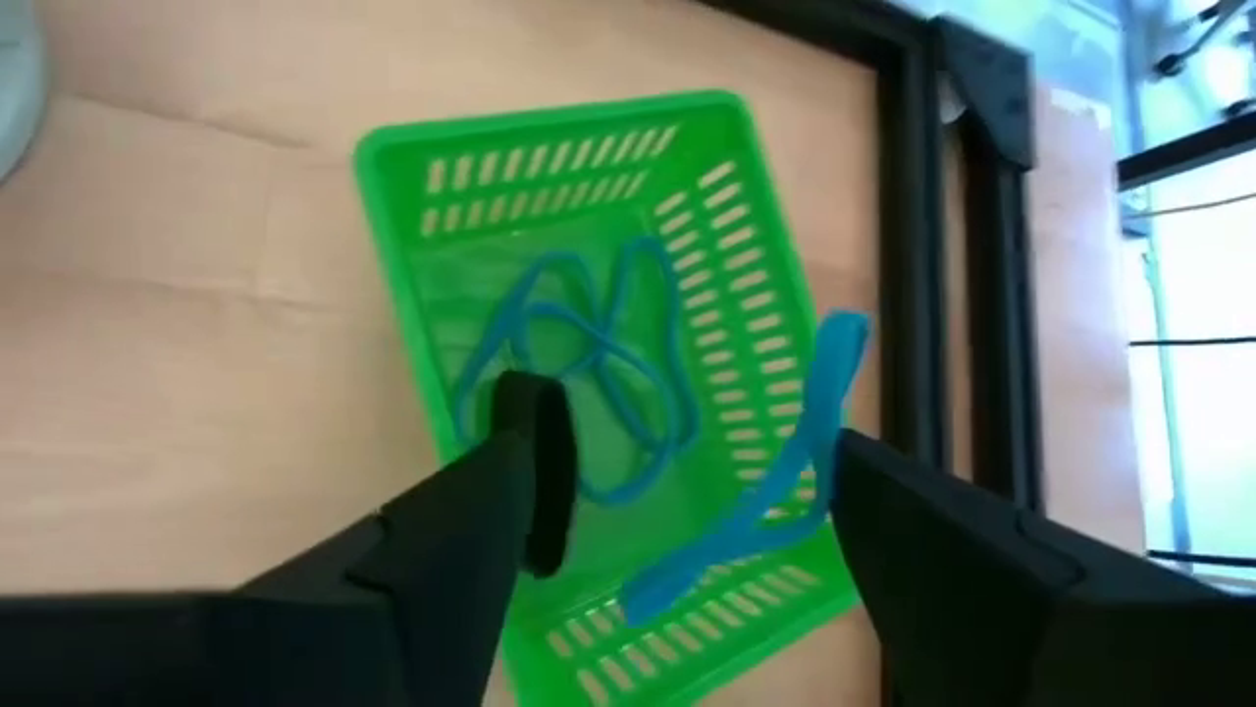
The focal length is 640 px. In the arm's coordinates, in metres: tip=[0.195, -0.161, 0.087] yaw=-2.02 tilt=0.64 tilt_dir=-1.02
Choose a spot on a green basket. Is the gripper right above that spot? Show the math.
Green basket: at (495, 189)
Spot straight below the gripper: (558, 458)
Offset right in the image ≈ -0.021 m
Offset up in the image ≈ 0.076 m
Image right, in the arm's axes = (cos(yaw), sin(yaw)) = (cos(-2.02), sin(-2.02)) = (-0.434, -0.901)
Image up, in the arm's axes = (-sin(yaw), cos(yaw)) = (0.901, -0.434)
Move = offset right · image right + offset up · image up = -0.021 · (-0.434, -0.901) + 0.076 · (0.901, -0.434) = (0.078, -0.014) m
Goal = tip + move = (0.195, -0.161) + (0.078, -0.014) = (0.273, -0.175) m
Distance to move = √(0.078² + (-0.014)²) = 0.079 m
Lined up (within 0.02 m)? 0.079 ≥ 0.02, so no
